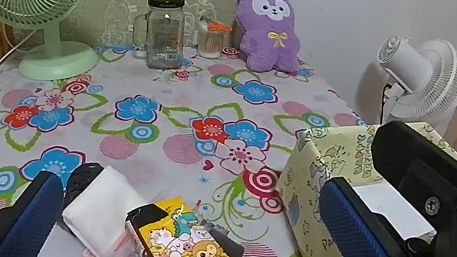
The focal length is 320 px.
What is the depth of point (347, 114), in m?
0.521
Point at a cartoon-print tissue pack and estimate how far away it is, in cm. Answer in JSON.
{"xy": [182, 249], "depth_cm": 20.2}
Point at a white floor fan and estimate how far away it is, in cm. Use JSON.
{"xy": [422, 80], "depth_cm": 68.6}
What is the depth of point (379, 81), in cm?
91.1
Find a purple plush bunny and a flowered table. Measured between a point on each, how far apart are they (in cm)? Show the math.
Purple plush bunny: at (269, 29), depth ≈ 64.9 cm
Flowered table: at (136, 136), depth ≈ 43.3 cm
Difference across the image ≈ 30.9 cm
Depth difference = 64.9 − 43.3 = 21.6 cm
Distance = √(difference across the image² + depth difference²) = √(30.9² + 21.6²) = 37.7 cm
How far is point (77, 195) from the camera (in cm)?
27.9
